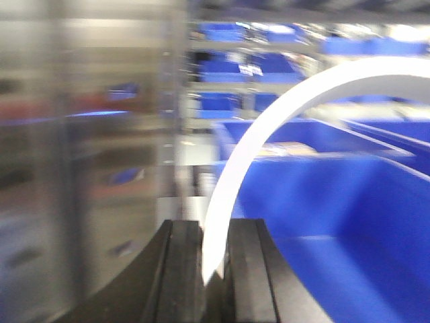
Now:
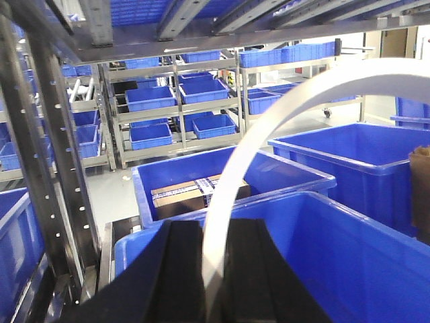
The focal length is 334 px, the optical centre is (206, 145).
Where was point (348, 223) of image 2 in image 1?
[416, 183]
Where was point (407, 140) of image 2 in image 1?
out of view
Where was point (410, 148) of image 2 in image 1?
out of view
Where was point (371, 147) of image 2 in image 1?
out of view
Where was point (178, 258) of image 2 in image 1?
on the gripper
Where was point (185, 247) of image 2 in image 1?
on the gripper
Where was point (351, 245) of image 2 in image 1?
[414, 203]
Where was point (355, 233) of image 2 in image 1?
[421, 192]
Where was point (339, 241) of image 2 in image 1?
[403, 200]
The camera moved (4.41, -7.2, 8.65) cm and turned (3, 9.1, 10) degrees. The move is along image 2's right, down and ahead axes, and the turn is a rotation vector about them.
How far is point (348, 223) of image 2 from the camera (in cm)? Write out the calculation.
Same point in image 1: (416, 183)
Lens distortion: small
Without the rotation = (416, 183) rotated by (-3, -9.1, -10) degrees = (354, 167)
Shift in y = 167 - 223 = -56 px
Pixels from centre = 167 - 145 = 22 px
Depth = (focal length * move down - pixels from centre * move ahead) / shift = (334 * (-7.2) - 22 * 8.65) / (-56) = (-2404.8 - 190.3) / (-56) = -2595.1 / (-56) = 46.3 cm
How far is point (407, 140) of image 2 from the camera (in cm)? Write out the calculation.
Same point in image 1: out of view, so can't triangulate
Estimated depth ≈ 97.3 cm
